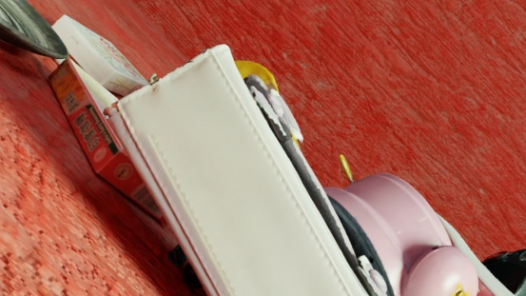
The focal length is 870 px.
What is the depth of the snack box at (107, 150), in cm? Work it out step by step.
Edge pixels: (69, 57), (147, 212)
Physical size ≈ 13.3 cm
Apparent size = √((147 - 69)² + (212 - 57)²) = 174 px
Depth = focal length · physical size / apparent size = 870 · 13.3 / 174 = 66.5 cm
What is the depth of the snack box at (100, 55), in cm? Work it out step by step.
Edge pixels: (59, 19), (134, 91)
Physical size ≈ 11.5 cm
Apparent size = √((134 - 59)² + (91 - 19)²) = 104 px
Depth = focal length · physical size / apparent size = 870 · 11.5 / 104 = 96.2 cm
